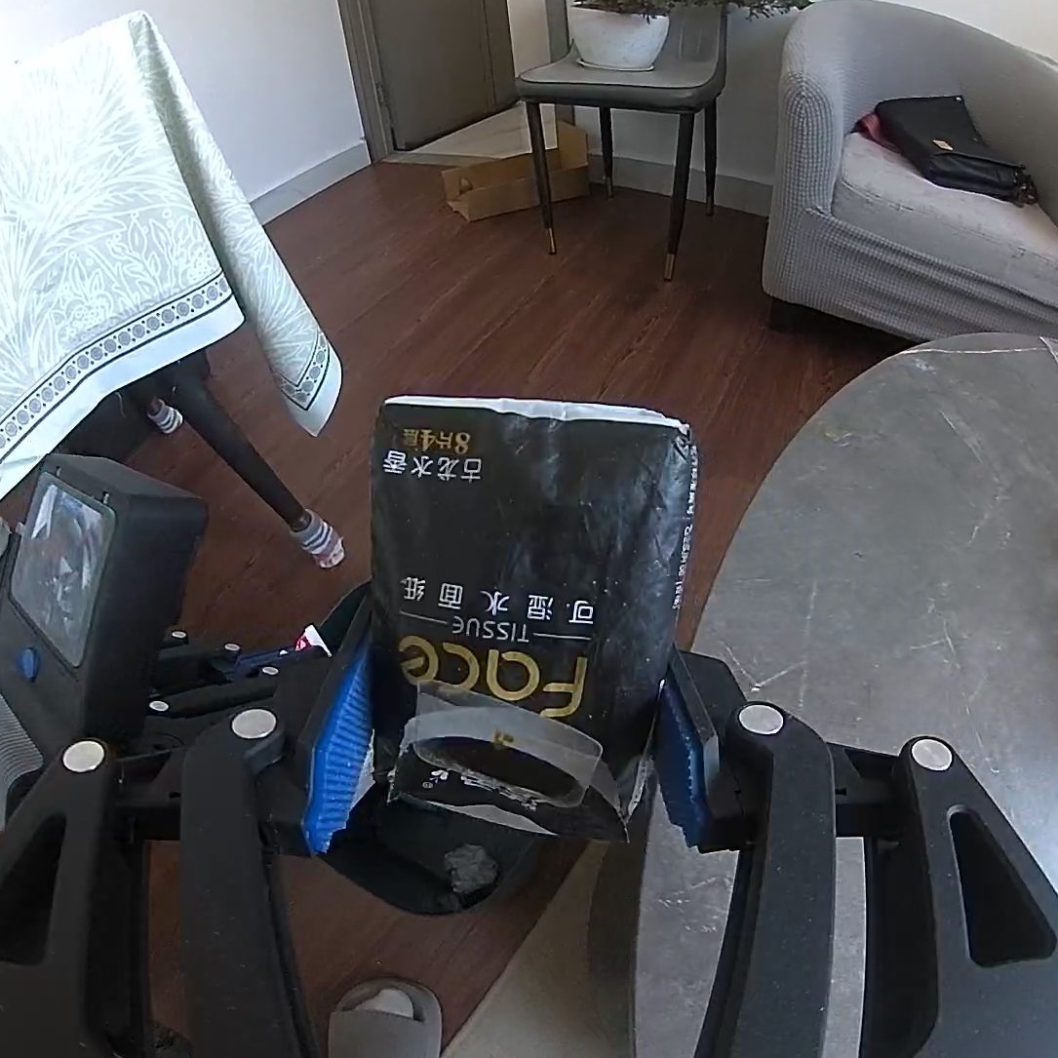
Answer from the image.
Query: Would you say the black tissue pack is wider than 0.022 m? (yes/no)
Result: Yes
Query: Which one is more in the foreground, the black tissue pack or the potted plant near (617, 23)?
Result: The black tissue pack
